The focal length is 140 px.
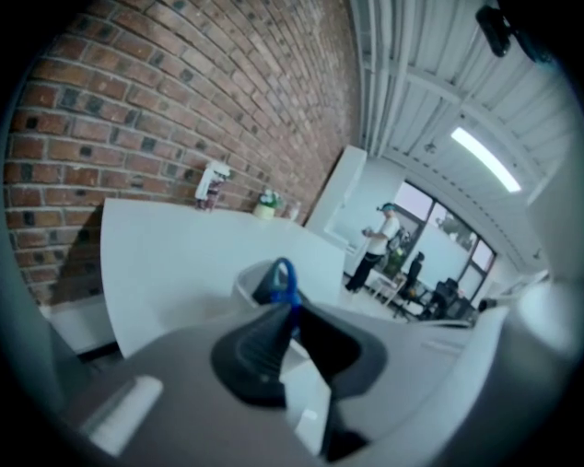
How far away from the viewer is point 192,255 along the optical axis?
246mm

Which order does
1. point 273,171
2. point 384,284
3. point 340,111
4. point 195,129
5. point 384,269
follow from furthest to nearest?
1. point 384,269
2. point 384,284
3. point 340,111
4. point 273,171
5. point 195,129

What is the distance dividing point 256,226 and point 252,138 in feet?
1.34

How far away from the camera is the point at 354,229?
2.62 meters

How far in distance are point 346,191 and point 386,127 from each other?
3.722 feet

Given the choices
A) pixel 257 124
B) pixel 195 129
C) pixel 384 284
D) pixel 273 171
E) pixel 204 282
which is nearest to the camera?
pixel 204 282

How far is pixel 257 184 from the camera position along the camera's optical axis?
75.2 cm

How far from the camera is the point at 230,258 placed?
0.31 m

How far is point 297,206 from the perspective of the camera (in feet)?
3.85

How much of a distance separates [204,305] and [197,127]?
1.712 feet

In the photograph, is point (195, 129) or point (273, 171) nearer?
point (195, 129)

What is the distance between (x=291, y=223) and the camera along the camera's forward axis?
1142 millimetres

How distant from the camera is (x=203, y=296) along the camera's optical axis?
0.591 feet

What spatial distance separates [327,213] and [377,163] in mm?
1906

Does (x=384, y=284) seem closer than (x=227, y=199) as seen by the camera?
No

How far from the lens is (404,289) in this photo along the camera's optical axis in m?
1.94

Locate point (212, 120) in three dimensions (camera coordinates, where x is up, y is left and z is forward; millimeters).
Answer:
(394, 277, 365)

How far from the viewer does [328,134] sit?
110.4 centimetres

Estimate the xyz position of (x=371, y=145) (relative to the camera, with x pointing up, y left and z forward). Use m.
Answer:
(1.543, -1.396, 2.010)

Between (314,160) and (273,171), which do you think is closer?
(273,171)

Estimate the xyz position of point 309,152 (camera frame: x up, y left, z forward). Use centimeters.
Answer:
(64.6, -13.5, 101.0)

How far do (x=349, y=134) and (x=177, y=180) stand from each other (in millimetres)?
1980

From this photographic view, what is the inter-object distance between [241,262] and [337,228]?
2620 millimetres
